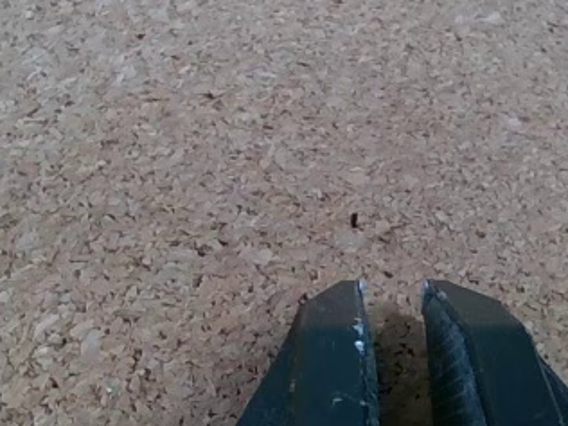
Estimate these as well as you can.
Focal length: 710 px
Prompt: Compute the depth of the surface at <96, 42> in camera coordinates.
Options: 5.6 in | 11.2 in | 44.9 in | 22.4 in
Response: 5.6 in

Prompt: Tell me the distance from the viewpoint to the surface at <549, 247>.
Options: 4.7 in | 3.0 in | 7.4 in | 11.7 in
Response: 4.7 in

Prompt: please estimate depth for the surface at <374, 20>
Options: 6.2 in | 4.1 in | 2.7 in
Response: 6.2 in

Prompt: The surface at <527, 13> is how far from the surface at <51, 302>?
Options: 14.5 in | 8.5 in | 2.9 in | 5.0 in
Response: 5.0 in

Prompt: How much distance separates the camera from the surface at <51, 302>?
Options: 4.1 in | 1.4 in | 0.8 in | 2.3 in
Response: 4.1 in

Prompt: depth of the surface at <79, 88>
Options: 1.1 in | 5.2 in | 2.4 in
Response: 5.2 in

